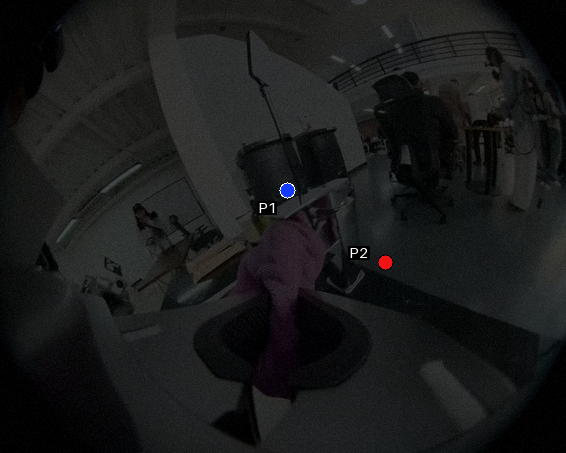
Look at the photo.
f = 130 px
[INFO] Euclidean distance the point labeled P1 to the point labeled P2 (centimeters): 101
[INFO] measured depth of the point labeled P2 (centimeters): 75
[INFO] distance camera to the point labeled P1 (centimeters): 126
